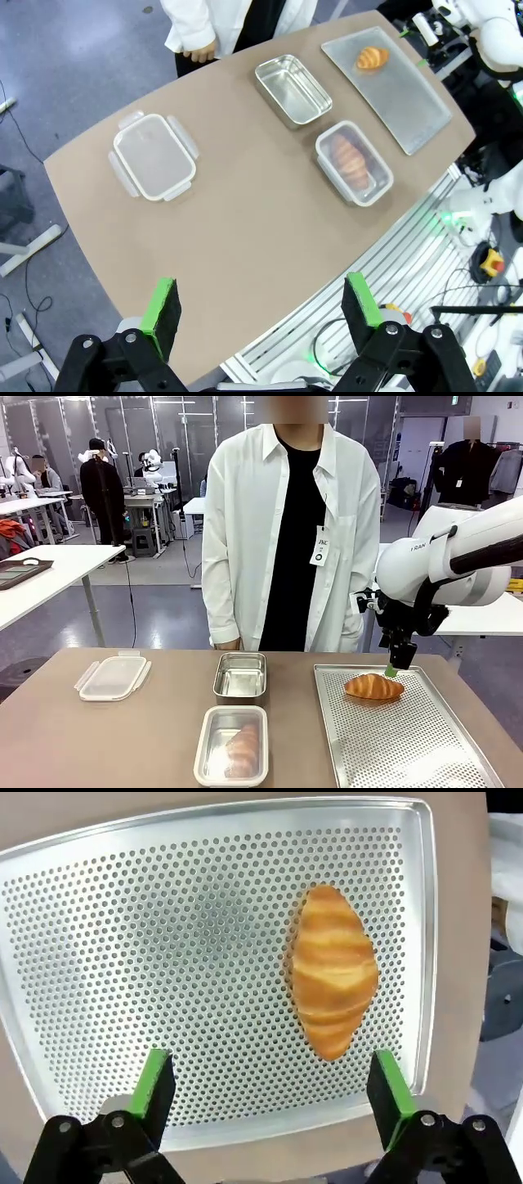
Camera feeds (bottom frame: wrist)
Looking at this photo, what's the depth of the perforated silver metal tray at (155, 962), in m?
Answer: Looks like 0.270 metres.
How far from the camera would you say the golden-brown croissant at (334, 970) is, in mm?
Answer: About 246 millimetres from the camera.
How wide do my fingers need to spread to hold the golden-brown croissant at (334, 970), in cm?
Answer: 6.8 centimetres
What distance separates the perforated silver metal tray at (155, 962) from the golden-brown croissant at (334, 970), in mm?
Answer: 140 millimetres or so.
